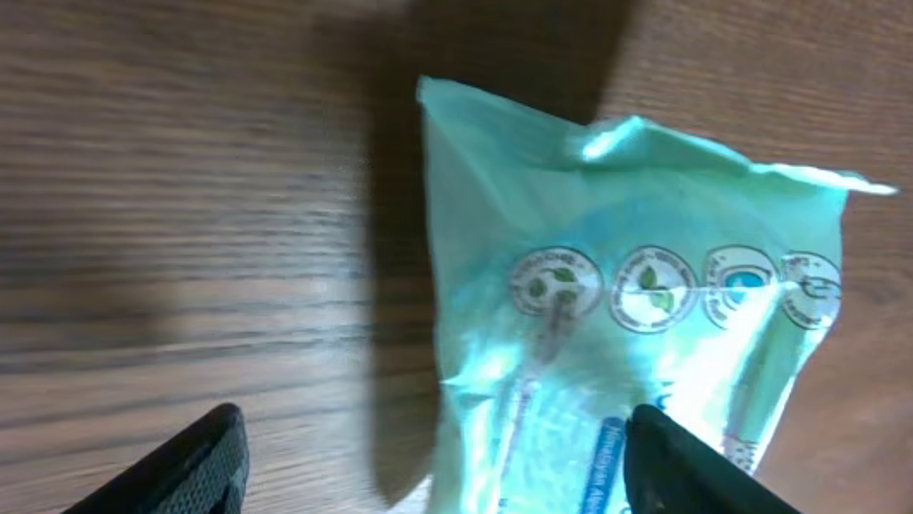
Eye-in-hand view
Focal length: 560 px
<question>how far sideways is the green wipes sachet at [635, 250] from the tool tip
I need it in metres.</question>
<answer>Looks like 0.036 m to the right.</answer>
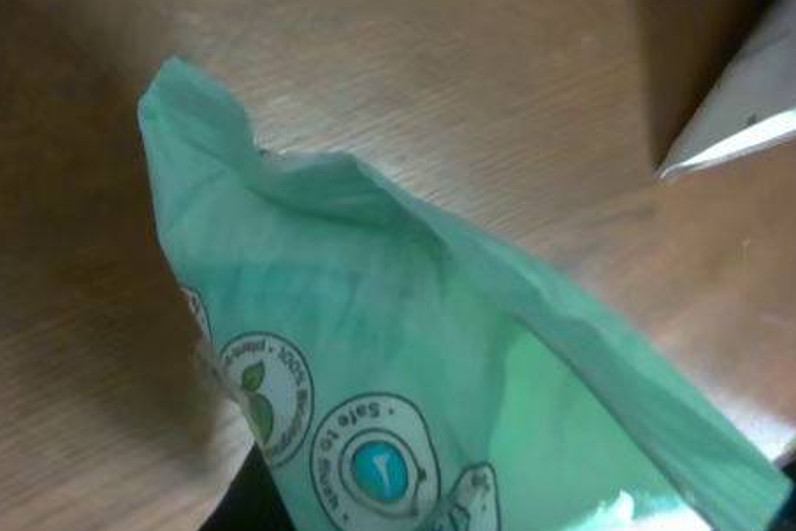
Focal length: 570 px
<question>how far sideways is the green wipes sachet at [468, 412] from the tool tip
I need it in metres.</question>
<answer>Looks like 0.015 m to the right.</answer>
